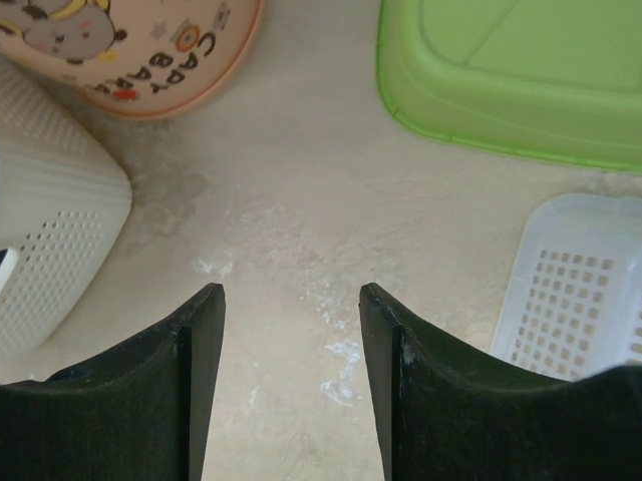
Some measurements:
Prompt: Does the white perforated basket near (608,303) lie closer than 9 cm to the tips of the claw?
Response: no

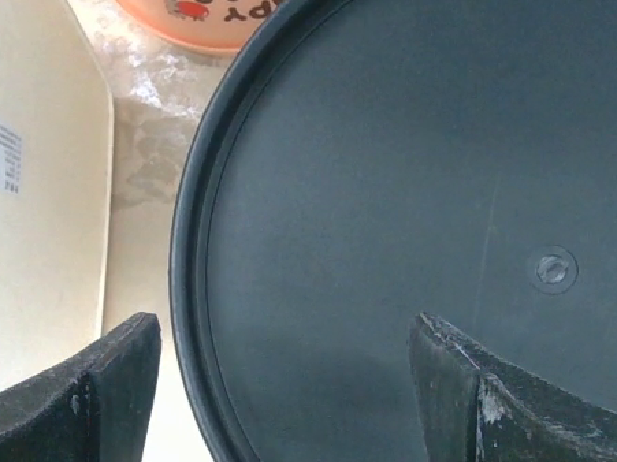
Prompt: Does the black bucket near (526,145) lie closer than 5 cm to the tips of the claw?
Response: no

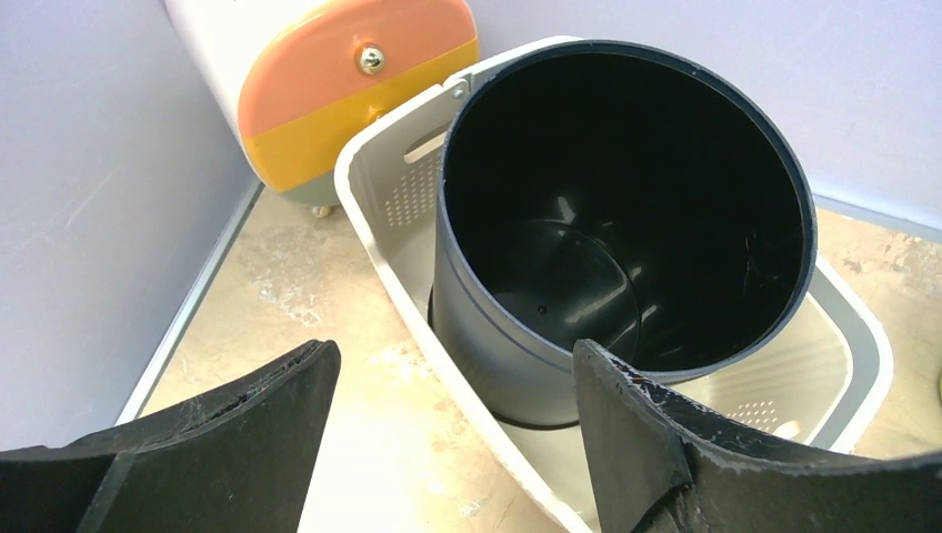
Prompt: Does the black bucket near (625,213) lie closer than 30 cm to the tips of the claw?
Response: no

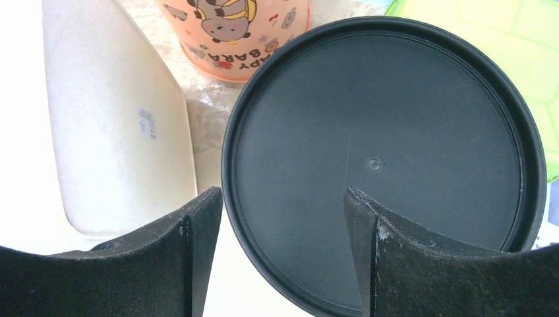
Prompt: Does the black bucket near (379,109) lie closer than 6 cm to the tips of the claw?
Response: no

